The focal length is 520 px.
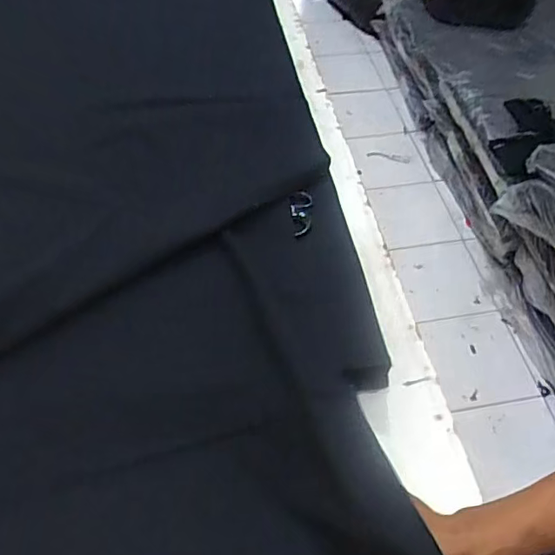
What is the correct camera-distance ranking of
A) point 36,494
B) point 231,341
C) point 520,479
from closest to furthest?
point 36,494, point 231,341, point 520,479

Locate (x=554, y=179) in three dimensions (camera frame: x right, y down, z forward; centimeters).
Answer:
(73.8, -26.1, 139.5)

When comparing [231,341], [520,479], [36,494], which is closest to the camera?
[36,494]

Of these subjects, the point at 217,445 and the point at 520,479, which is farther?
the point at 520,479

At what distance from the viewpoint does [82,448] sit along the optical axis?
54.2cm

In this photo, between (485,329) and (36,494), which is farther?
(485,329)

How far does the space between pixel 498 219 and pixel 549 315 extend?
32.4 centimetres

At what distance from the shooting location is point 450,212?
6.095 feet

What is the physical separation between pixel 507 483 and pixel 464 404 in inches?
9.01

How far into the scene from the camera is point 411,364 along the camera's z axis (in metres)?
0.659

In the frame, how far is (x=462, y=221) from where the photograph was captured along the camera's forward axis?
183.3 cm

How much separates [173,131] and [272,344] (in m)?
0.463

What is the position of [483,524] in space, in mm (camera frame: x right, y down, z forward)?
(183, 219, 465)

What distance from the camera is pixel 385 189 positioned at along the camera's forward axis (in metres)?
1.962

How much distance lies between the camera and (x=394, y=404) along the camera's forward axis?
0.642 m

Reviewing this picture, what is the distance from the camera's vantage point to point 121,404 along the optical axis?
1.861ft

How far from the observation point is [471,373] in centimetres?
157.1

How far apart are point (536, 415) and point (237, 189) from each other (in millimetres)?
1071

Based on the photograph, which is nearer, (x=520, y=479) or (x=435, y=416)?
(x=435, y=416)

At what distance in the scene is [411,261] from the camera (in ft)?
5.881

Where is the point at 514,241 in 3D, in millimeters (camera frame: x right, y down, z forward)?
(731, -111, 1614)

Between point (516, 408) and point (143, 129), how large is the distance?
4.171 feet

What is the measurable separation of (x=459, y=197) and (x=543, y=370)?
0.652m
